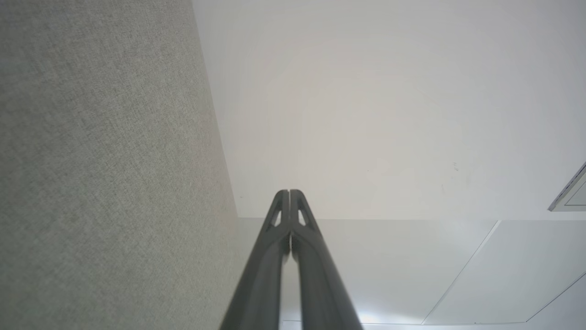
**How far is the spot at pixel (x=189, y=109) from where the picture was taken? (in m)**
Roughly 0.263 m.

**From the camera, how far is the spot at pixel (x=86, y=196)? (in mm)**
Roughly 133 mm.

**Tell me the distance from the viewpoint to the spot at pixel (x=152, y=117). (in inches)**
Roughly 7.6 in.

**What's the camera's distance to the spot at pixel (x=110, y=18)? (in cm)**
Roughly 14.8 cm.

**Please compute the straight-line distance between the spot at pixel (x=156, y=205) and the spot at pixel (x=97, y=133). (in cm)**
Roughly 8.2 cm.

